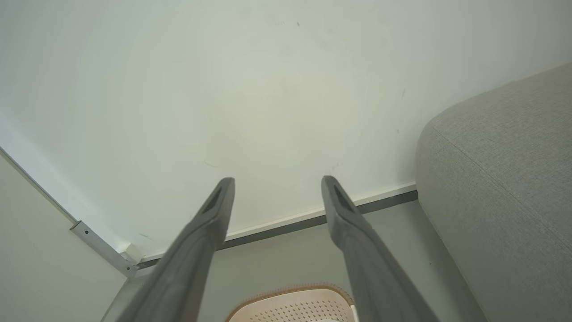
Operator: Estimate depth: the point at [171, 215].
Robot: Seen from the camera, the point at [171, 215] lies at a depth of 79.7cm.
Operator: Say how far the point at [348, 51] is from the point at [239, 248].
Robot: The vector from the point at [348, 51] to the point at [239, 248] has a length of 76.3cm.
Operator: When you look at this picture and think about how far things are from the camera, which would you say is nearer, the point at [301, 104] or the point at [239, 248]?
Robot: In this photo, of the point at [301, 104] and the point at [239, 248], the one closer to the camera is the point at [301, 104].
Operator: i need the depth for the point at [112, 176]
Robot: The distance from the camera to the point at [112, 176] is 72.9cm.
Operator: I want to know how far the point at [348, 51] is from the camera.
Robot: The z-distance from the camera to the point at [348, 51] is 49.6cm.
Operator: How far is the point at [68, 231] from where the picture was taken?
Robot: The camera sees the point at [68, 231] at a depth of 71.6cm.
